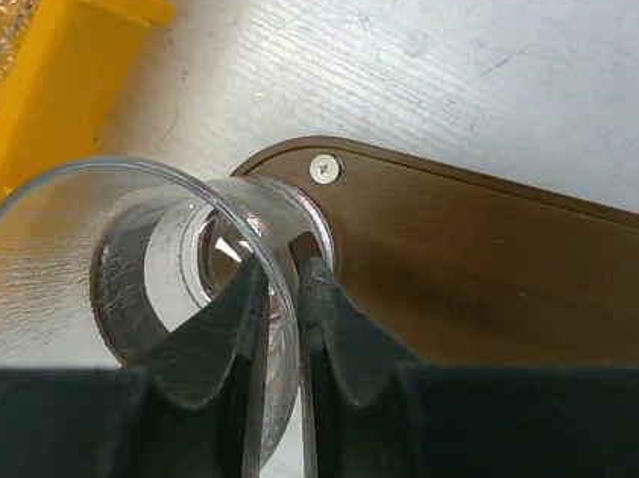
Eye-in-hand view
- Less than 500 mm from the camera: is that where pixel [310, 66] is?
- Yes
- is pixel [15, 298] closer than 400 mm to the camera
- Yes
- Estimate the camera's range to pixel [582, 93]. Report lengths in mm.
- 237 mm
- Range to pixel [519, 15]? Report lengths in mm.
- 237 mm
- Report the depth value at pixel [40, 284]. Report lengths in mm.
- 157 mm
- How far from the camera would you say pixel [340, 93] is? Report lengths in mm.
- 253 mm
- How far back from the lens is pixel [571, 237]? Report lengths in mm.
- 220 mm
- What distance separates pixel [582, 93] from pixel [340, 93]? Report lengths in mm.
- 97 mm
